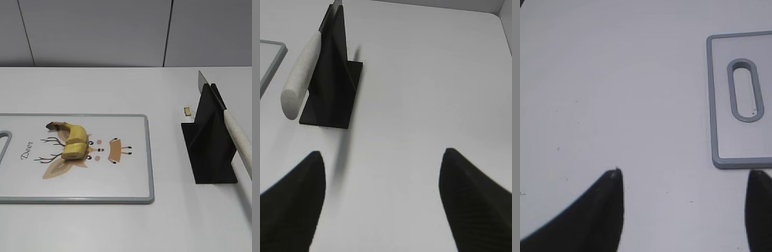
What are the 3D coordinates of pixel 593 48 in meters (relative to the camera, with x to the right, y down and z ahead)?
(-0.085, -0.124, 0.534)

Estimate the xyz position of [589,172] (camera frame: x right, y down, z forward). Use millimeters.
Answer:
(-66, 53, 396)

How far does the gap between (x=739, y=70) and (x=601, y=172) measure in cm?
23.1

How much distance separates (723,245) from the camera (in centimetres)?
31.8

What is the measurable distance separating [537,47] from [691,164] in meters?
0.345

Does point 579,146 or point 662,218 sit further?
point 579,146

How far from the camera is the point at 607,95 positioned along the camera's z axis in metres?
0.466

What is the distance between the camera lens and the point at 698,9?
552 mm

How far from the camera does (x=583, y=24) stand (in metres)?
0.578

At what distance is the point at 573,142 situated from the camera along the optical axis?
427 millimetres

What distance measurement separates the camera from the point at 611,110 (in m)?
0.447

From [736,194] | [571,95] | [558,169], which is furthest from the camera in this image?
[571,95]

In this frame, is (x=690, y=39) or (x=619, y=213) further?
(x=690, y=39)

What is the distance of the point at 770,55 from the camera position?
0.447 metres

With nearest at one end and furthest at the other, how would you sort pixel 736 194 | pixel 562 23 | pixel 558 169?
pixel 736 194, pixel 558 169, pixel 562 23

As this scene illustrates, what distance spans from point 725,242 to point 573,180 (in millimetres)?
184

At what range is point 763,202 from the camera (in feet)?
0.318

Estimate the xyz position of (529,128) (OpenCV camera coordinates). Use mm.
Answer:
(-154, 2, 456)

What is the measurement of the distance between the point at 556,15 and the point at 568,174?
0.341m

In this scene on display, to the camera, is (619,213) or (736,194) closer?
(619,213)

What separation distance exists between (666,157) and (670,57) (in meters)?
0.176

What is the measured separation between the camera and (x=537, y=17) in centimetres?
61.8

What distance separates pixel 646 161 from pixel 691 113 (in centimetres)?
8.7
